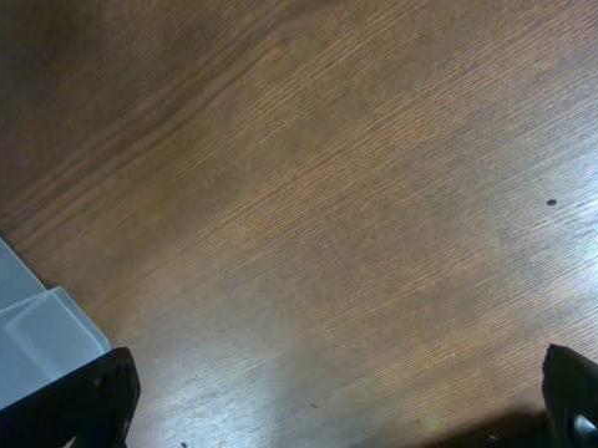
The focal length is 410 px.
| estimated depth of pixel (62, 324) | 35 centimeters |
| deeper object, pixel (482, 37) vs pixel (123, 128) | Pixel (123, 128) |
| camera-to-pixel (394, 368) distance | 30 centimeters |
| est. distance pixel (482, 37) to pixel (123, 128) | 24 centimeters |
